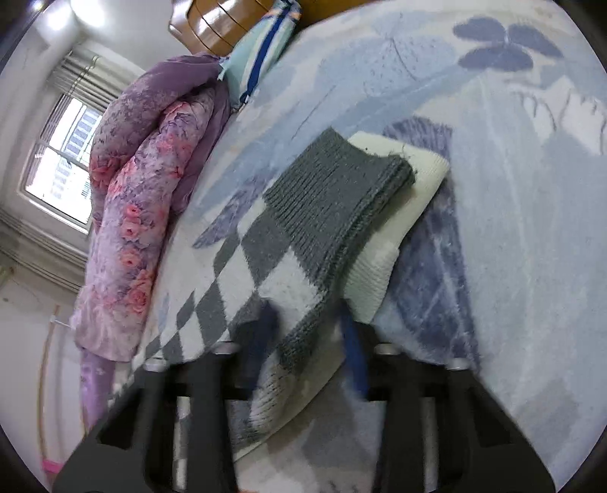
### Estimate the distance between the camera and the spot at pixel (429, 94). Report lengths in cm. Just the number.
14.1

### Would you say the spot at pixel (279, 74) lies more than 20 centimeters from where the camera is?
Yes

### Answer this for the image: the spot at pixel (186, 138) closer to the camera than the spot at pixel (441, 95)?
No

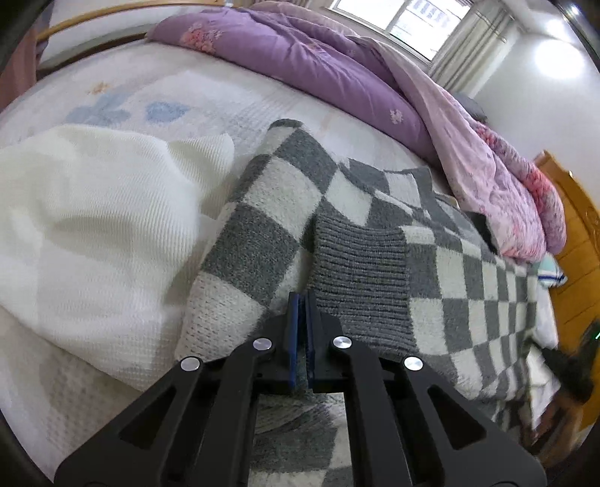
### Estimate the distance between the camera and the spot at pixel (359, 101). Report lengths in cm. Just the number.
43.0

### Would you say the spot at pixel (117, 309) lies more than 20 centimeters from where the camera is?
No

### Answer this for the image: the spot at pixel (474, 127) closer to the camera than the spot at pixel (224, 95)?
No

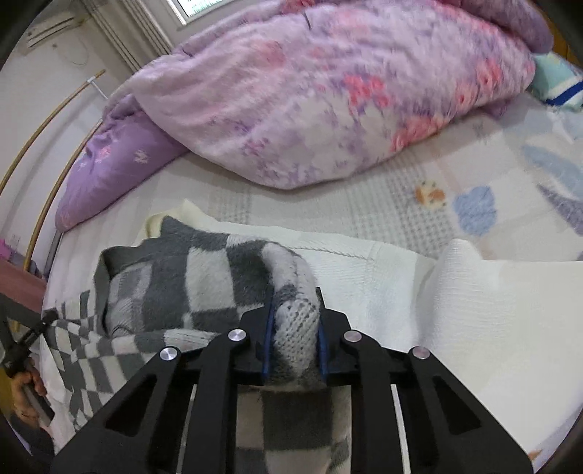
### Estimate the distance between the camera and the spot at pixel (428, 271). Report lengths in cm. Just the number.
15.8

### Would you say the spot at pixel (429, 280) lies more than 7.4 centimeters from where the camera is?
Yes

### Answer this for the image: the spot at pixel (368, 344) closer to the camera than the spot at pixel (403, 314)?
Yes

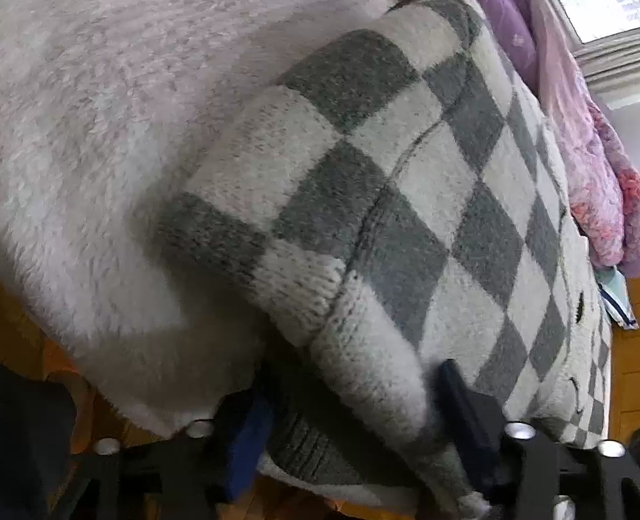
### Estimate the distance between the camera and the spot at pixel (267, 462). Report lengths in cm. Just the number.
10.4

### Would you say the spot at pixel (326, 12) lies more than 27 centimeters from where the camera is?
No

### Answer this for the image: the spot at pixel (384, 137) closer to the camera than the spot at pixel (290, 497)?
Yes

